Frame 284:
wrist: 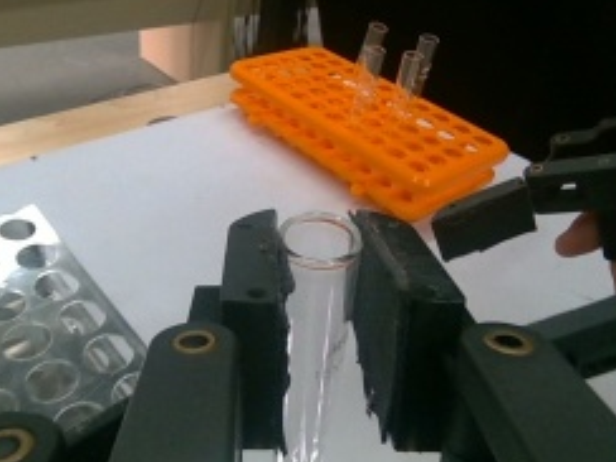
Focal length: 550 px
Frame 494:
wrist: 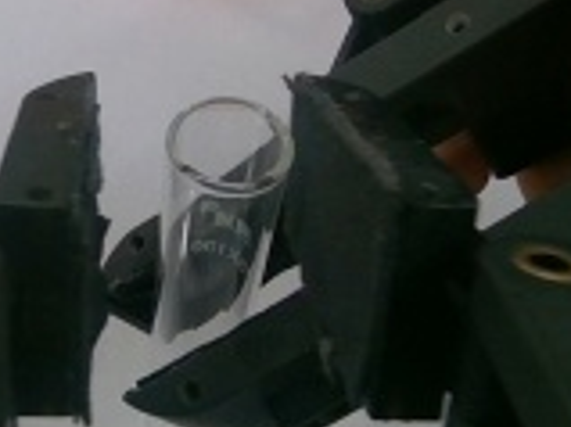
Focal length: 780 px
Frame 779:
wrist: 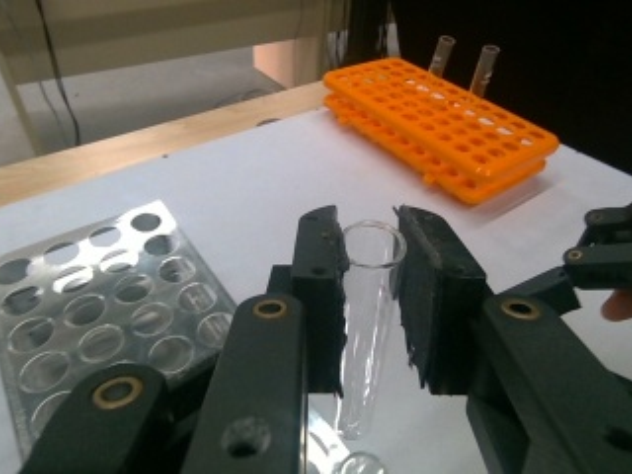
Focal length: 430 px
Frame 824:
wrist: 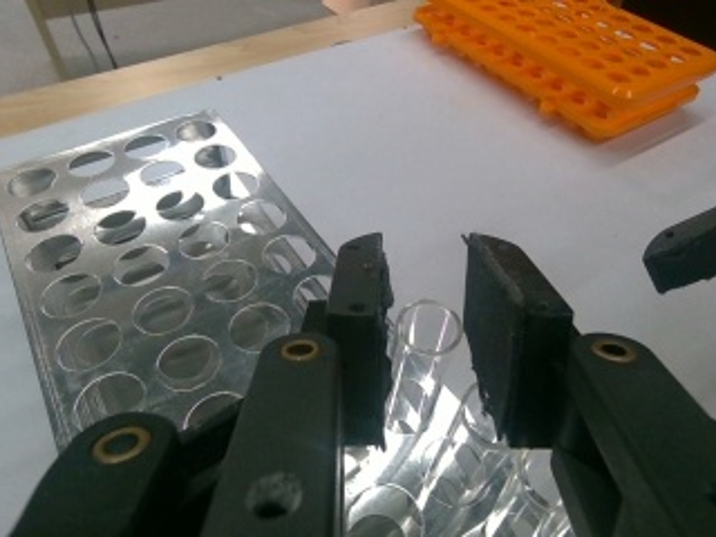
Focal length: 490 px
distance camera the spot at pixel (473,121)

About 0.38 m.

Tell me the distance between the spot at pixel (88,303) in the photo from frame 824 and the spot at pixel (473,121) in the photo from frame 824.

~0.30 m

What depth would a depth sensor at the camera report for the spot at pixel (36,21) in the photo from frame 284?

Roughly 1.44 m from the viewpoint.

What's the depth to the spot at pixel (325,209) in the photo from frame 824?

The depth is 0.31 m.

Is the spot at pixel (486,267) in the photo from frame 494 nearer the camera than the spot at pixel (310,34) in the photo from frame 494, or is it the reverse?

Going with the spot at pixel (486,267) in the photo from frame 494.

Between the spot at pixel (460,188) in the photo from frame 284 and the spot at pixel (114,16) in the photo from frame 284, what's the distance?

Somewhere around 1.43 m.

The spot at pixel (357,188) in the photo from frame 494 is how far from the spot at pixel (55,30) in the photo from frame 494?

Estimated: 0.25 m.

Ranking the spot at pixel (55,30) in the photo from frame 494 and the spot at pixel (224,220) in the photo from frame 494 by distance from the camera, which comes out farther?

The spot at pixel (55,30) in the photo from frame 494 is the farther one.

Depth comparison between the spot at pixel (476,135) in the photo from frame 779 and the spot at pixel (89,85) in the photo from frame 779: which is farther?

Probably the spot at pixel (89,85) in the photo from frame 779.

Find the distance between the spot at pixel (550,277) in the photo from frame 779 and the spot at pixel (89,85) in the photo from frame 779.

approx 2.39 m

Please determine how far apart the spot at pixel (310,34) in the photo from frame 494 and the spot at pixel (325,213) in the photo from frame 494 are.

Best guess: 0.26 m.

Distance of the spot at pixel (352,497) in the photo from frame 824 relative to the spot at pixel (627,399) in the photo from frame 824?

Best guess: 0.07 m.

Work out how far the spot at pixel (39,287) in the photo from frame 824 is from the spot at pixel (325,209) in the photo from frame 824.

Approximately 0.17 m.

